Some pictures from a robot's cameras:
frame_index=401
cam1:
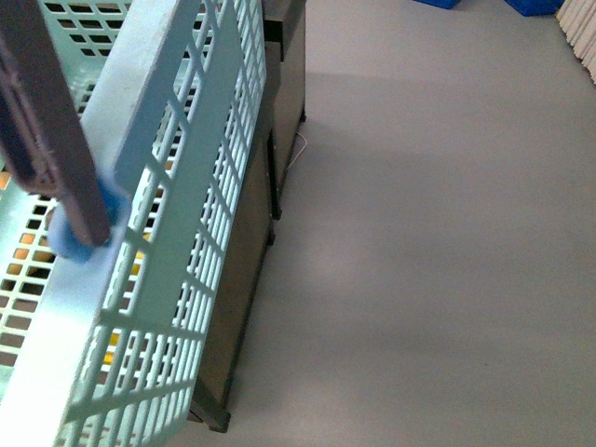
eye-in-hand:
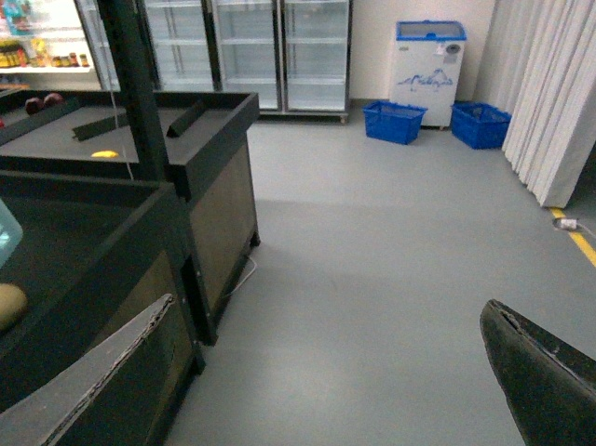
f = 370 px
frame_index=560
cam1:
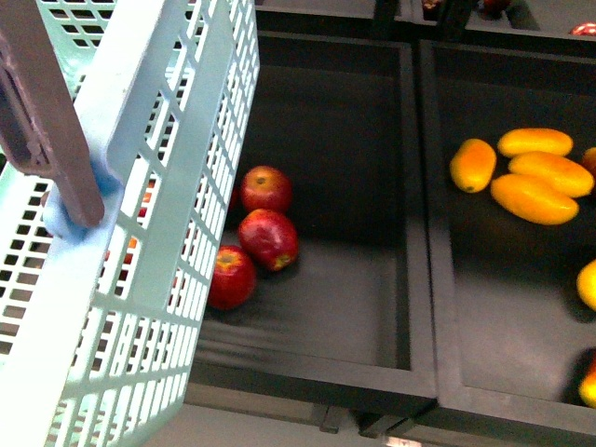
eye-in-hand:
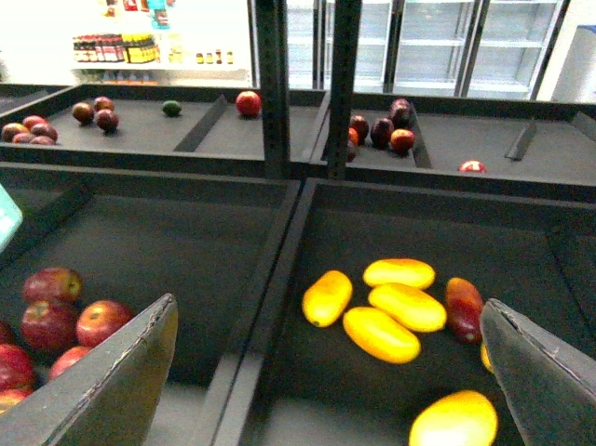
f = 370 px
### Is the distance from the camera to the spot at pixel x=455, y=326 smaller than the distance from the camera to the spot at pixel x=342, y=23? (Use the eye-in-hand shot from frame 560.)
yes

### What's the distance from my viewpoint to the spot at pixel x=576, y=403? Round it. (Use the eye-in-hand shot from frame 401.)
Close to 7 centimetres.

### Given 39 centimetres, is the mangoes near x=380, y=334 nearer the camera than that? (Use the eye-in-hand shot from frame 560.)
no

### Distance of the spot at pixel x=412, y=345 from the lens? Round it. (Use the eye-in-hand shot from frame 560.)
Around 51 centimetres.

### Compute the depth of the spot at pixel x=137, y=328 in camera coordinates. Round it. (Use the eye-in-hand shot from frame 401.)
I'd say 8 centimetres.

